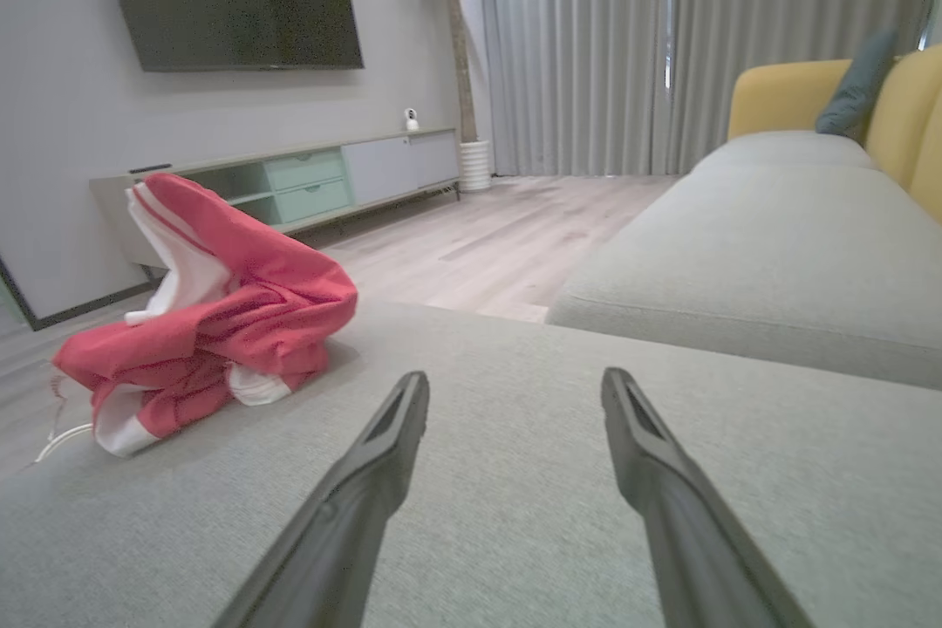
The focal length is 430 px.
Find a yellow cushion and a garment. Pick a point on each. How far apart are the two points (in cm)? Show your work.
Yellow cushion: at (916, 79), depth ≈ 121.8 cm
Garment: at (253, 297), depth ≈ 33.8 cm
Gap in the image plane ≈ 162.3 cm
Depth gap = 121.8 - 33.8 = 88.0 cm
Total distance = √(gap in the image plane² + depth gap²) = √(162.3² + 88.0²) = 184.6 cm
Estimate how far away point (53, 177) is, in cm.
158.3
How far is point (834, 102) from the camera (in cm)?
182.2
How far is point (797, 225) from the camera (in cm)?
66.4
